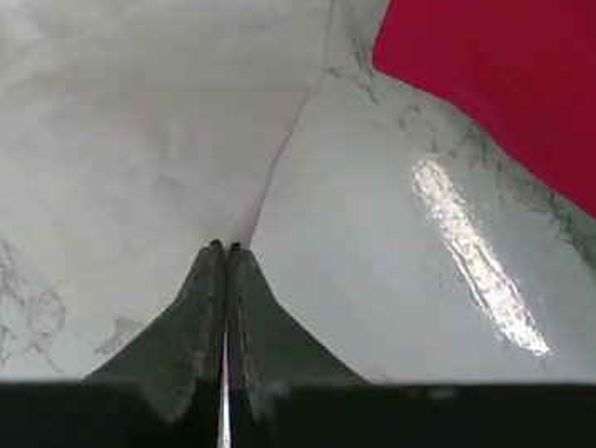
| depth to pixel x=566, y=378 | 27.2 cm |
| pixel x=291, y=171 z-depth | 27.5 cm |
| sensor-to-pixel x=116, y=248 distance | 28.4 cm |
| pixel x=323, y=117/pixel x=558, y=166 farther from lens | pixel x=323, y=117 |
| Distance (pixel x=291, y=171, pixel x=566, y=378) | 13.6 cm |
| pixel x=491, y=316 depth estimate | 27.3 cm |
| est. distance pixel x=323, y=117 to pixel x=236, y=71 | 4.2 cm |
| viewer distance to pixel x=236, y=71 | 27.3 cm |
